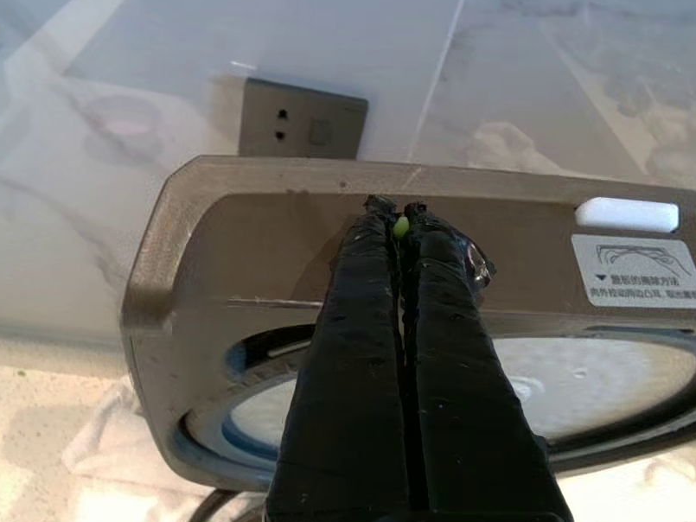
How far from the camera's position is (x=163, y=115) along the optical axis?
0.416 meters

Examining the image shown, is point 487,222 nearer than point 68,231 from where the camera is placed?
Yes

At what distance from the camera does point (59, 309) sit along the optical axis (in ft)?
1.789

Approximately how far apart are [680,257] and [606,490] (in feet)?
1.742

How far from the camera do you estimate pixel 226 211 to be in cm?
16.1

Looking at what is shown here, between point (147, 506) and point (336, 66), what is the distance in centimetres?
40.9

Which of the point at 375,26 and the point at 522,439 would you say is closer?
the point at 522,439

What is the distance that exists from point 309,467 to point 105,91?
1.305 ft

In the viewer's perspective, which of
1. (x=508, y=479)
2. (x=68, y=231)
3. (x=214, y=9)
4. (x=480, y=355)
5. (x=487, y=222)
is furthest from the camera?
(x=68, y=231)

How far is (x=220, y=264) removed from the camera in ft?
0.504

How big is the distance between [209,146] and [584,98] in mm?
280

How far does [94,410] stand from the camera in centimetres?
55.1

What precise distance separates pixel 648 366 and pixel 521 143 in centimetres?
25.0

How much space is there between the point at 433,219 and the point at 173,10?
0.308 metres

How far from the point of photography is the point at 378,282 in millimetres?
113

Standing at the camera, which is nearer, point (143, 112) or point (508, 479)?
point (508, 479)

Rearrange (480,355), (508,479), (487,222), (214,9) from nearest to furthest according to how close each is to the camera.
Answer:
1. (508,479)
2. (480,355)
3. (487,222)
4. (214,9)

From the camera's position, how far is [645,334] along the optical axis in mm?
165

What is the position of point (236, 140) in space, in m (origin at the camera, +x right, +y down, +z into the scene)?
(-0.085, -0.091, 0.430)

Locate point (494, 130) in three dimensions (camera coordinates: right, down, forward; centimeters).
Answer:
(11.1, -9.8, 43.2)

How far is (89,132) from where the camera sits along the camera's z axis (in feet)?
1.386

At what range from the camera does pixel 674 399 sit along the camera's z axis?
0.861ft

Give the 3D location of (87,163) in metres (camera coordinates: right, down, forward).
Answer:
(-0.205, -0.076, 0.440)
